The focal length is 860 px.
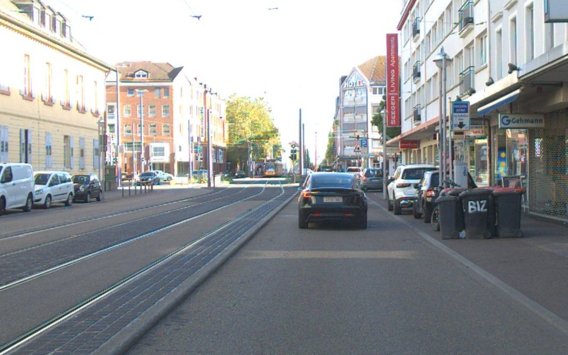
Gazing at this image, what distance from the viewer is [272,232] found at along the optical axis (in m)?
20.9

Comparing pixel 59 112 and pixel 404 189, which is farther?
pixel 59 112

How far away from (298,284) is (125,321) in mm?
3660

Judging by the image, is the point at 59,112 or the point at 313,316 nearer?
the point at 313,316

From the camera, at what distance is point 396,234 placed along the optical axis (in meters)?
20.1

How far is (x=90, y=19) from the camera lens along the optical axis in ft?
80.9

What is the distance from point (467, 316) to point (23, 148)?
4206 centimetres

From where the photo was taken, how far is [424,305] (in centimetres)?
961

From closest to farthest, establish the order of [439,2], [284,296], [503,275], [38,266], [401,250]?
[284,296] < [503,275] < [38,266] < [401,250] < [439,2]

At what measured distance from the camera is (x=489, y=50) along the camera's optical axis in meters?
33.2

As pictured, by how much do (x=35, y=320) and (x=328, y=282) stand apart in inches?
170

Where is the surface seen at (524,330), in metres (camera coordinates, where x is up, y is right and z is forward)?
(-1.43, 2.34, 8.20)

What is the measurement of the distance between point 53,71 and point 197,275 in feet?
144

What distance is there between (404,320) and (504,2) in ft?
78.9

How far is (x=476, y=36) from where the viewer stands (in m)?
36.4

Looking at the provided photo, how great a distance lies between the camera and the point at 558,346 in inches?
291

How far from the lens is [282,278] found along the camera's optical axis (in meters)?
12.2

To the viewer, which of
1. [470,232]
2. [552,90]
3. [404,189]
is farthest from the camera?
[404,189]

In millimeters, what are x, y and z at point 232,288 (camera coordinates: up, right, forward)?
(-1378, -668, 11254)

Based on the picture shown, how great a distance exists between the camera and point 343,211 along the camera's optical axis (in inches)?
858

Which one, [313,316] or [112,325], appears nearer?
[112,325]

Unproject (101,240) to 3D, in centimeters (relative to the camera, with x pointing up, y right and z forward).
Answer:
(-126, -379, 1824)

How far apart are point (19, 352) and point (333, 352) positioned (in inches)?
100.0
